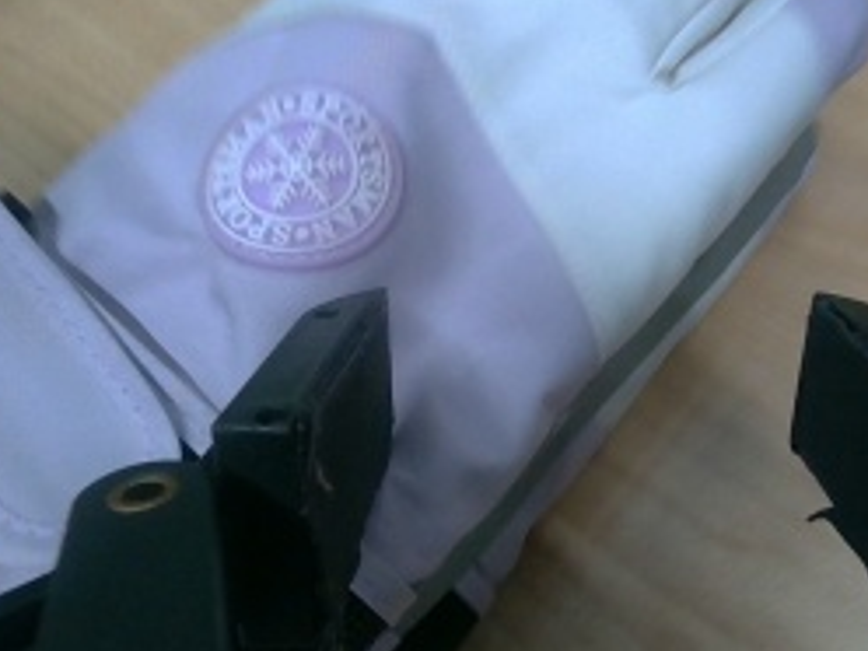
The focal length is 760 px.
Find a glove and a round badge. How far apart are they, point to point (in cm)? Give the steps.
Glove: at (488, 131), depth: about 10.2 cm
Round badge: at (302, 183), depth: about 8.8 cm
Difference across the image: about 2.3 cm
Depth difference = 10.2 - 8.8 = 1.4 cm
Total distance = sqrt(difference across the image^2 + depth difference^2) = sqrt(2.3^2 + 1.4^2) = 2.7 cm
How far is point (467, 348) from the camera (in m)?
0.091
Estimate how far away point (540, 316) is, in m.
0.092
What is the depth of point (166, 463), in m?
0.068
